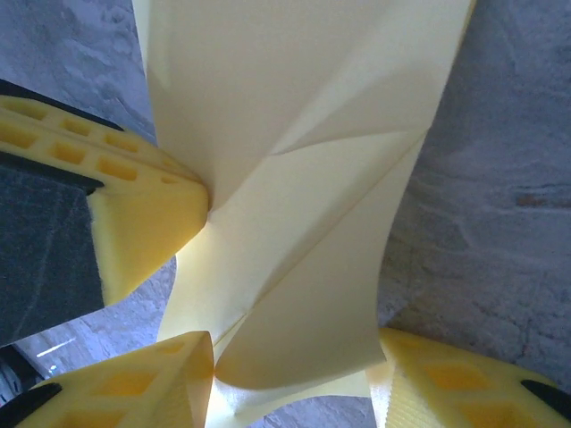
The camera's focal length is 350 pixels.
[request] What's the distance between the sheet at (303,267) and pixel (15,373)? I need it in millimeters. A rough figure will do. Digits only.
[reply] 303
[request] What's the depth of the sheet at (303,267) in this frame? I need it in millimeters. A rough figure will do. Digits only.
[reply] 96
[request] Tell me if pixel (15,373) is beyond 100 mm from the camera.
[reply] yep
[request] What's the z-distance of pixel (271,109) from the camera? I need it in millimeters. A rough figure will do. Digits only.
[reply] 93
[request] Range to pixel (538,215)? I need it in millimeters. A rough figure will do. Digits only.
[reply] 67
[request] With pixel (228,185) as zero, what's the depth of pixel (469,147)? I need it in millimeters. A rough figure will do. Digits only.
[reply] -37
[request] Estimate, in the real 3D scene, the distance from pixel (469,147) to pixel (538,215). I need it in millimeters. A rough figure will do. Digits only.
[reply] 18
